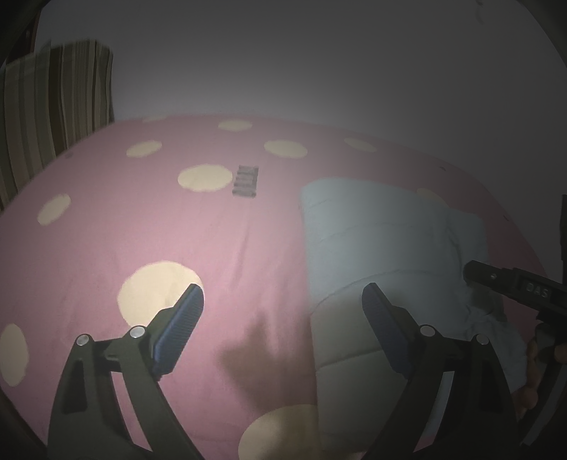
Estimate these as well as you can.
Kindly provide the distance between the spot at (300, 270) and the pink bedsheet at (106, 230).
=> 0.275 m.
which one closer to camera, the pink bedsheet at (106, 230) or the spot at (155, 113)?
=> The pink bedsheet at (106, 230).
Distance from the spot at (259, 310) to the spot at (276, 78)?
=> 0.710 m.
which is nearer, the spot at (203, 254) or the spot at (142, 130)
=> The spot at (203, 254).
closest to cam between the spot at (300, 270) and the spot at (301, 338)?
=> The spot at (301, 338).
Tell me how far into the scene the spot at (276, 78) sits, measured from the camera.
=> 0.599 m.
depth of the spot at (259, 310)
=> 0.202 m.
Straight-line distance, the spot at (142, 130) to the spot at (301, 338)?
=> 0.723 m.
